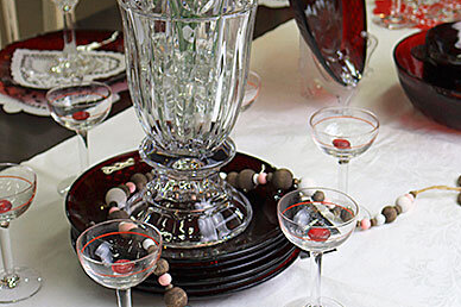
the red glass charger plate at (208,261) tip-to-tip length:
0.20 m
measured distance the stemmed glass bowl at (121,274) to the red glass charger plate at (208,261):
0.13 m
depth at the stemmed glass bowl at (121,274):
1.27 m
